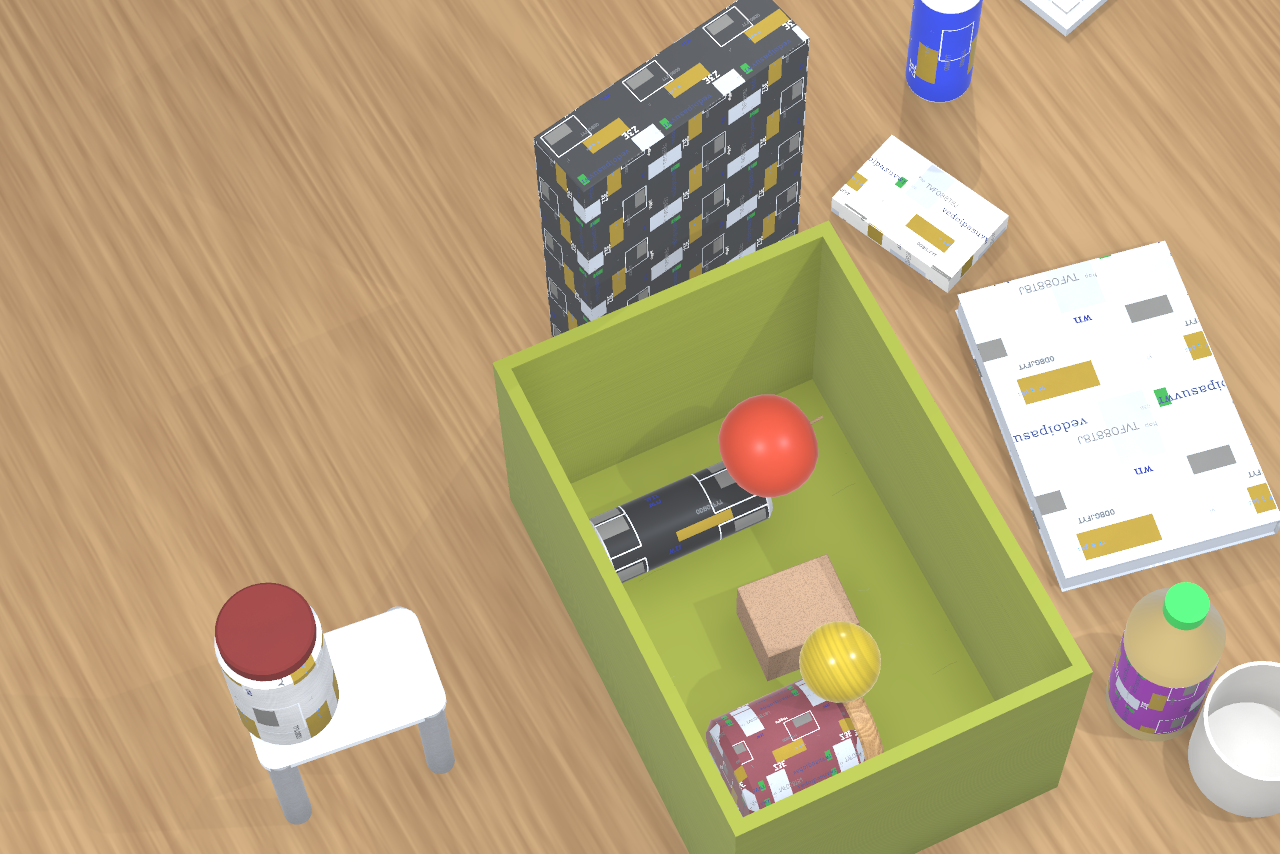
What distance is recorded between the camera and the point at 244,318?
92.55 inches

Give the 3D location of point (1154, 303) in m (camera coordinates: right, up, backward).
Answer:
(0.395, 0.095, -2.313)

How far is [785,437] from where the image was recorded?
2.155m

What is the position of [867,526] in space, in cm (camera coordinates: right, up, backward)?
(17.0, -7.4, -225.8)

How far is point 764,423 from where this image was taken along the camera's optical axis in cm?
215.7

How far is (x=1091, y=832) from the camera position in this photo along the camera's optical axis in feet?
7.057

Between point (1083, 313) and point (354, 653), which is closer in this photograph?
point (354, 653)

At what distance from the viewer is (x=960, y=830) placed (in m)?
2.149

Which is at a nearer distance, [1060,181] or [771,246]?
[771,246]

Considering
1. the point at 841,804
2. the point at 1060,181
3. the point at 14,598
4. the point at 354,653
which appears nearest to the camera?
the point at 841,804

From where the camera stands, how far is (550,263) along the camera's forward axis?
2227mm

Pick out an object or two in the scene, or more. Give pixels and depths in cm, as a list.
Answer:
- book (1116, 416): 227.0 cm

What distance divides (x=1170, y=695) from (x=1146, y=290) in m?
0.365

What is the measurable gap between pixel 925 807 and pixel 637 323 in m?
0.389

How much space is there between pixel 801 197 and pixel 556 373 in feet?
1.192

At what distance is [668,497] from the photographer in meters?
2.215

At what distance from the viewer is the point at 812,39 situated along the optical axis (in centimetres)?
245.8

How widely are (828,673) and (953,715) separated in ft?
0.524
